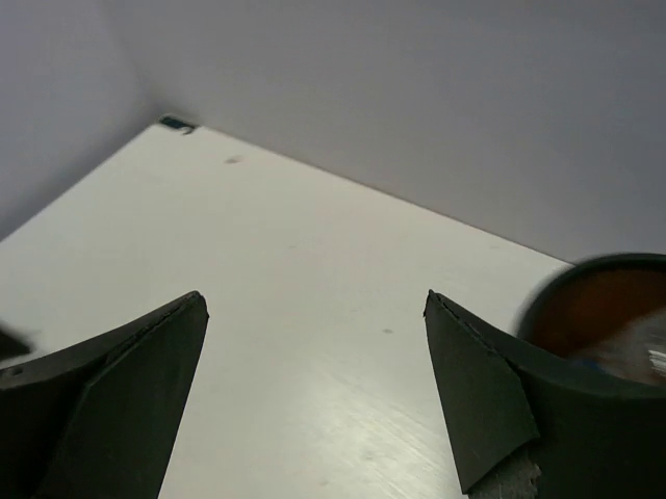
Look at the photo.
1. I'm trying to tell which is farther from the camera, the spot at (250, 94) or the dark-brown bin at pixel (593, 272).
The spot at (250, 94).
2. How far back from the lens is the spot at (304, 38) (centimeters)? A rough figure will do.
56 cm.
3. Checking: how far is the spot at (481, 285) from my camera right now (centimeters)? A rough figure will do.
56 cm.
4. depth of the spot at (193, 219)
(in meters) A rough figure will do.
0.72 m.
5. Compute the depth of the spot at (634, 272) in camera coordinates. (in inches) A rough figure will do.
11 in.
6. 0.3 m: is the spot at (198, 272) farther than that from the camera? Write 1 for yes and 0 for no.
1
